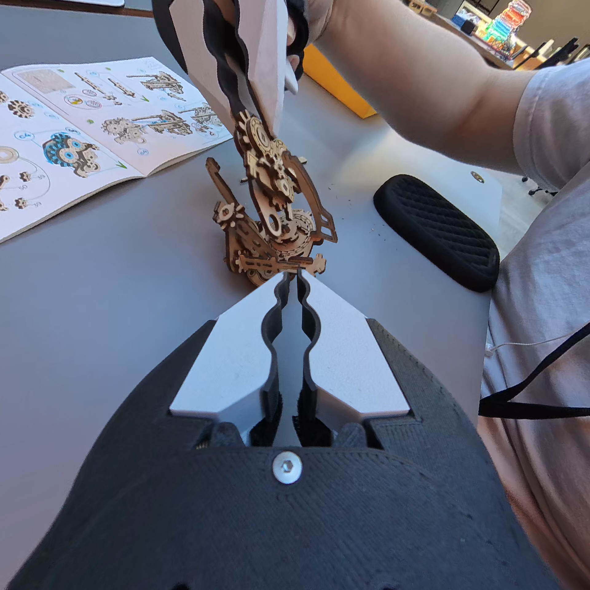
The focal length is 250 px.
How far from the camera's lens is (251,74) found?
12.8 centimetres

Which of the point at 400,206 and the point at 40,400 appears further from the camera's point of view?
the point at 400,206

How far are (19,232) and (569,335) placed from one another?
1.332ft

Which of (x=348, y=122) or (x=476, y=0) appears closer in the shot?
(x=348, y=122)

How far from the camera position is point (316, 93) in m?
0.42

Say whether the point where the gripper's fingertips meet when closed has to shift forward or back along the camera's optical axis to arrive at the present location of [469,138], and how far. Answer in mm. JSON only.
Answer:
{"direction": "forward", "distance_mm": 151}

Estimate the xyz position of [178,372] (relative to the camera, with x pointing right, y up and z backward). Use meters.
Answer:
(-0.035, -0.024, -0.075)

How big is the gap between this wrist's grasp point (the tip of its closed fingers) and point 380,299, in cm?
11.4

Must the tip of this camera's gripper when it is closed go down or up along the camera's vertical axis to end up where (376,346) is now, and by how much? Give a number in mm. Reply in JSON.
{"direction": "down", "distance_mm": 32}

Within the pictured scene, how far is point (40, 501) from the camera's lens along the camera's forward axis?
0.10 meters

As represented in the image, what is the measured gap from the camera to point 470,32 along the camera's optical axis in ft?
6.63

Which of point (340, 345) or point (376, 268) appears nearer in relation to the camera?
point (340, 345)

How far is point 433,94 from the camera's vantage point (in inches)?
10.70

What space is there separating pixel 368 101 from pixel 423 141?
0.299 feet

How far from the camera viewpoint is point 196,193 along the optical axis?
0.699 ft

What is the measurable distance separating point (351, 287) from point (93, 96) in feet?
0.94

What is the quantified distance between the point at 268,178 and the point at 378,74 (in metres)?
0.23

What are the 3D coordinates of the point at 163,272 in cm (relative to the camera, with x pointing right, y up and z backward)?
(-8.9, 1.5, -16.8)

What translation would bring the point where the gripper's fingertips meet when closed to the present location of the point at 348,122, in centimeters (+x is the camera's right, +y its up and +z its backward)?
(8.9, 27.2, -25.8)

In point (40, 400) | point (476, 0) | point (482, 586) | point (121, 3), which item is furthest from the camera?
point (476, 0)

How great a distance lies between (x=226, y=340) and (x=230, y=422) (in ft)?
0.10

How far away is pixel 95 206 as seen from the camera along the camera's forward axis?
0.568ft

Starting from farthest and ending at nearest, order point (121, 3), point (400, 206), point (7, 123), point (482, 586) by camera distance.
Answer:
point (121, 3)
point (400, 206)
point (7, 123)
point (482, 586)

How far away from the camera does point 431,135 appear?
1.023ft

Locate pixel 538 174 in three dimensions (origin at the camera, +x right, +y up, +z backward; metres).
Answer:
(0.286, 0.142, -0.291)

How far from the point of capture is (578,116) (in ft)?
0.80

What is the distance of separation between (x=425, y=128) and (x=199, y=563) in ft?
1.31
